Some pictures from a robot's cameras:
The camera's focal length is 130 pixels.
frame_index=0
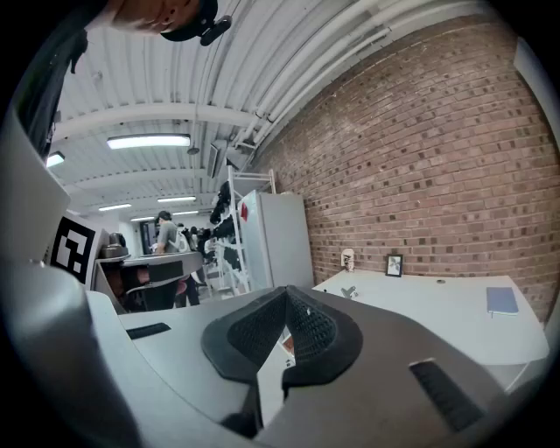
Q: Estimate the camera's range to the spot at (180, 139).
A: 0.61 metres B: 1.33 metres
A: B
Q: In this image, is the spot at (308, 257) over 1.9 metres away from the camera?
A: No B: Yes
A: A
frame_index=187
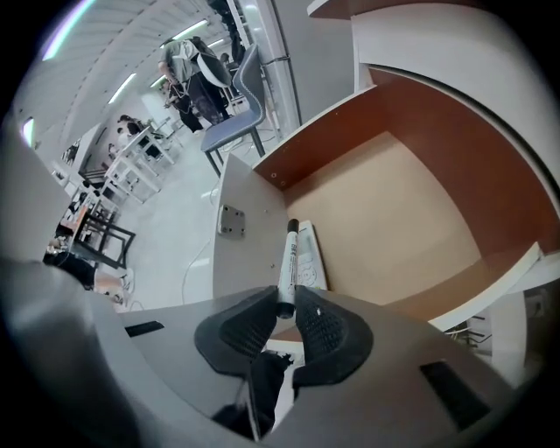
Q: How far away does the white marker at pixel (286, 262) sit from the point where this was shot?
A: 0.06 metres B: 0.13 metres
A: B
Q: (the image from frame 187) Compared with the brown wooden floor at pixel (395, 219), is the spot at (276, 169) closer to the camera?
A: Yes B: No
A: B
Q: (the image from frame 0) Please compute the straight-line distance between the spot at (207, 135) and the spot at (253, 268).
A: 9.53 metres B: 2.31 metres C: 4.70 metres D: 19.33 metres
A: B
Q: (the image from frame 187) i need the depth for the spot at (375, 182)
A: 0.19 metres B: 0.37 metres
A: A
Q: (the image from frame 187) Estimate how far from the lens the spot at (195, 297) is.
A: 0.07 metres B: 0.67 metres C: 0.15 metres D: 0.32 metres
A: B
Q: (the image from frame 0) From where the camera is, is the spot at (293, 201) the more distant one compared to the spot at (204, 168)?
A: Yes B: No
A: B
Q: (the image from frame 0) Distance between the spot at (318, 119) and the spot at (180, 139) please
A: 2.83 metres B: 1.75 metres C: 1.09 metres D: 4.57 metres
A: B
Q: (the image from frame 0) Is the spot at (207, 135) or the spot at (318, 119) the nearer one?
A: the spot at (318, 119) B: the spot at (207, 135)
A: A
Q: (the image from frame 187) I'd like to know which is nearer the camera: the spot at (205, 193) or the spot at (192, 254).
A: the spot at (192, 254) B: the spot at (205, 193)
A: A
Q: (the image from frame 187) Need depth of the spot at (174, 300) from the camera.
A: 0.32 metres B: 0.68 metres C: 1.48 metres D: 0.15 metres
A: B
